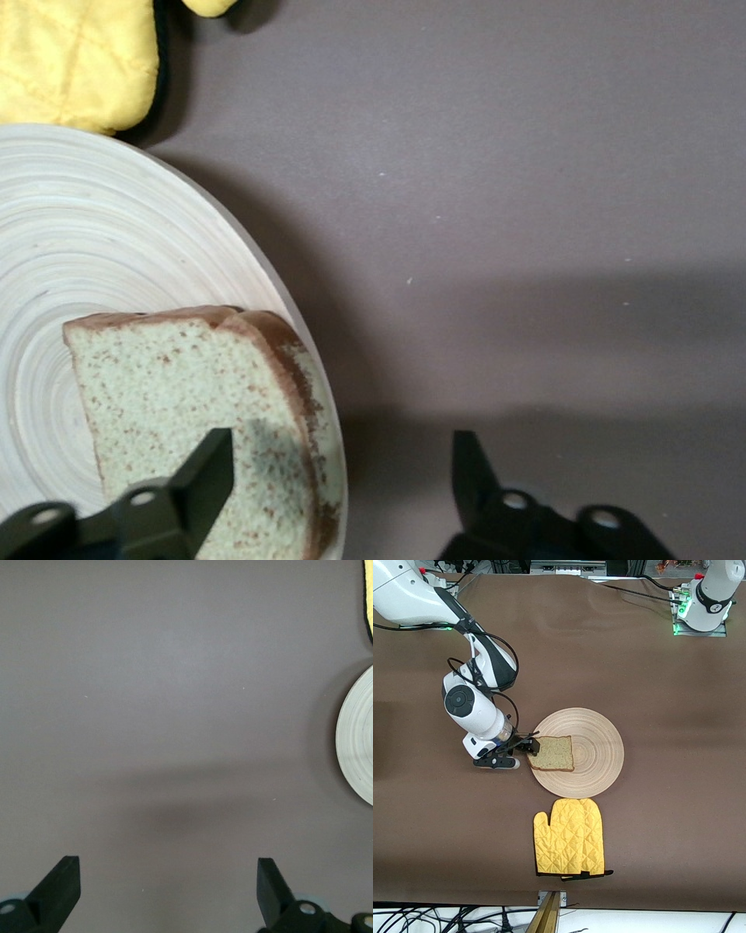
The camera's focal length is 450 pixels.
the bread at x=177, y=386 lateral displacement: 69 millimetres left
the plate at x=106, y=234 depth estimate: 208 millimetres
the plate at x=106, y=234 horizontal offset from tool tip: 114 millimetres left
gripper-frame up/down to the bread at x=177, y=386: 16 millimetres up
